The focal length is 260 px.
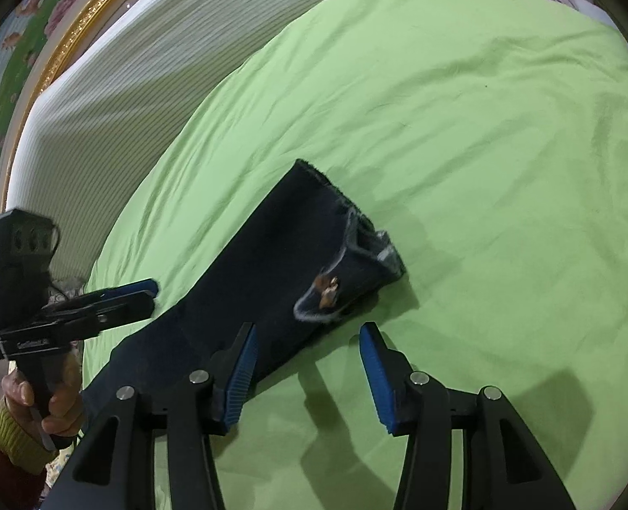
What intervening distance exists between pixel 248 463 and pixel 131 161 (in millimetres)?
518

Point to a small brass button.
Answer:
[328,284]

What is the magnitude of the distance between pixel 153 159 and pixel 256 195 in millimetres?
344

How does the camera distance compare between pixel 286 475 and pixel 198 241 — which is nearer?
pixel 286 475

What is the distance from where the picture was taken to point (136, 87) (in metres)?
0.301

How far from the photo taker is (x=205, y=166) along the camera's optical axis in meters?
0.312

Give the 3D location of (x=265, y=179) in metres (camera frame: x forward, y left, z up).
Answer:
(0.229, 0.044, 0.069)

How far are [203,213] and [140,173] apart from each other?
0.283 metres

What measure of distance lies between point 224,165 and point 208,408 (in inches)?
10.85

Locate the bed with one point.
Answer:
(479, 132)

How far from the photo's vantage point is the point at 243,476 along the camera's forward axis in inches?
5.85

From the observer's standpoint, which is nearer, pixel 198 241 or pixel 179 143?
pixel 198 241

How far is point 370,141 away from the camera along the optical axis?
18.6 cm

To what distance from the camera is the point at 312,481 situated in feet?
0.410

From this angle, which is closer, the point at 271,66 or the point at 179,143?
the point at 271,66

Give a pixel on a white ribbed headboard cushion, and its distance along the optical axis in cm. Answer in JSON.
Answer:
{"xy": [122, 90], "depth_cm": 29.0}

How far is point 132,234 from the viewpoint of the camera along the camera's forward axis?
385mm

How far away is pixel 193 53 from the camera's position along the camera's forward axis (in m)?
0.308

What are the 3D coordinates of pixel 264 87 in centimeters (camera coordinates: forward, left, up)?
(29.4, 6.5, 22.8)

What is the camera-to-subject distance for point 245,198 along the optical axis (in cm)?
23.6
